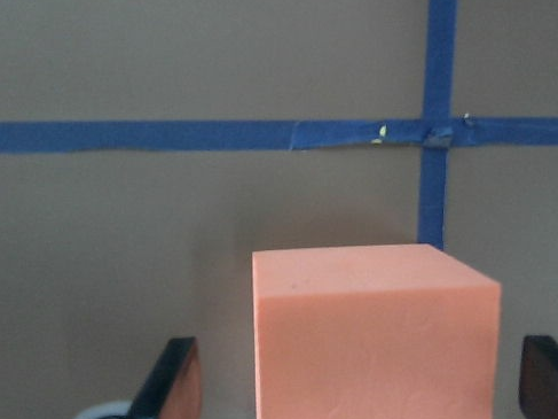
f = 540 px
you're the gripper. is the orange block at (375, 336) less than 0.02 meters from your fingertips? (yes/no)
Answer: No
